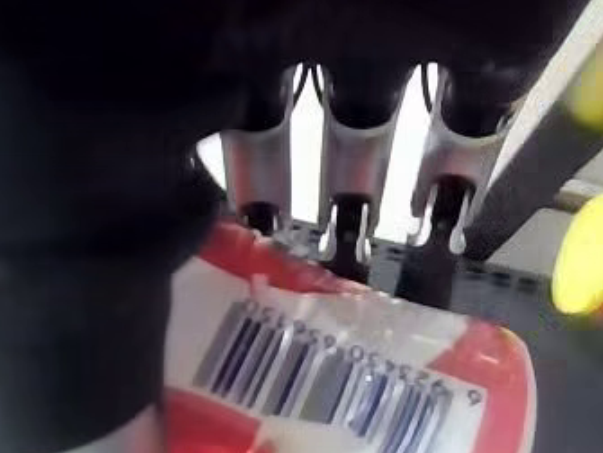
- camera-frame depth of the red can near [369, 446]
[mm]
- 86mm
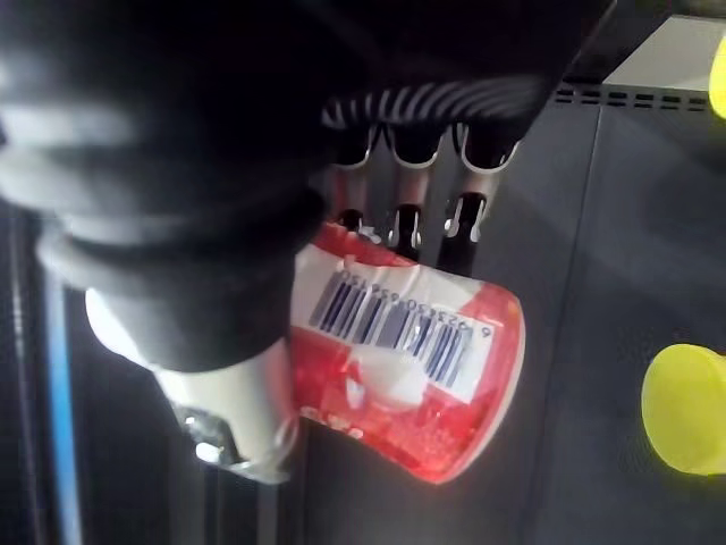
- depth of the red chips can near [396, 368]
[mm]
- 90mm
